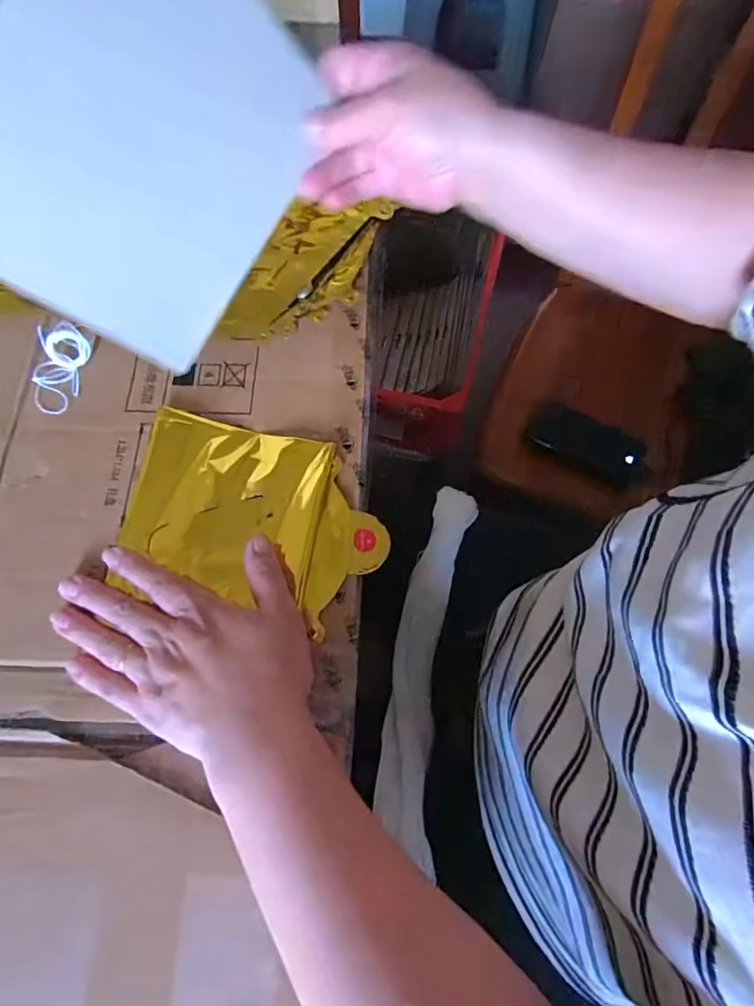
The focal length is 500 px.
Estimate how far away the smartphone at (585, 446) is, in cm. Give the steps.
Opposite edges: (528, 420), (647, 473)
Actual size across the line of sight ≈ 18.3 cm
Apparent size = √((647 - 528)² + (473 - 420)²) = 130 px
Distance = focal length × actual size / apparent size = 500 × 18.3 / 130 = 70.4 cm
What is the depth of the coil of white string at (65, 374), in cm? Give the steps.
Opposite edges: (67, 321), (53, 416)
Actual size across the line of sight ≈ 6.9 cm
Apparent size = √((67 - 53)² + (416 - 321)²) = 96 px
Distance = focal length × actual size / apparent size = 500 × 6.9 / 96 = 35.9 cm
